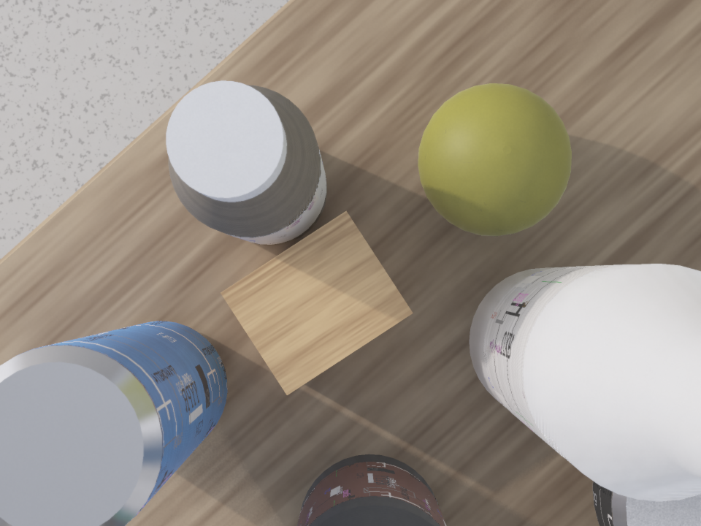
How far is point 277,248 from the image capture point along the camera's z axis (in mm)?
368

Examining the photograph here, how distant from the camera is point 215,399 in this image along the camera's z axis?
1.087ft

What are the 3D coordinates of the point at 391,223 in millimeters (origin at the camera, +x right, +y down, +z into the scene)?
(16, -16, 369)

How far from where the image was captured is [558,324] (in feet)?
0.751

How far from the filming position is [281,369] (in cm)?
31.9

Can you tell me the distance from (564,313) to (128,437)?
11.6cm

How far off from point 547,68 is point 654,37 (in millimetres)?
45

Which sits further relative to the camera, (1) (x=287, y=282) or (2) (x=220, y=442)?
(2) (x=220, y=442)

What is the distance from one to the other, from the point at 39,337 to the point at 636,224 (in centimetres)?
24.6

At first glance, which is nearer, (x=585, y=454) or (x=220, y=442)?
(x=585, y=454)

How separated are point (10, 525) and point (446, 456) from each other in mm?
184

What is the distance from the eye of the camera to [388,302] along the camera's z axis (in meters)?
0.319

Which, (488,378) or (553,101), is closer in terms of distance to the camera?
(488,378)

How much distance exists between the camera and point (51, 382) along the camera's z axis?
0.234 meters

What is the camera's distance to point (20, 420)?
0.234m

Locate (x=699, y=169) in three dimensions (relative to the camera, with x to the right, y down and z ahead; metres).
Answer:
(0.141, -0.038, 0.369)

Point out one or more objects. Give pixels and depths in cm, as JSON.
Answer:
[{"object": "block", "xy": [316, 302], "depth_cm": 31.9}, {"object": "bottle", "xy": [246, 163], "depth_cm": 23.2}]

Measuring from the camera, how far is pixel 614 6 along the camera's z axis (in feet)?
1.213
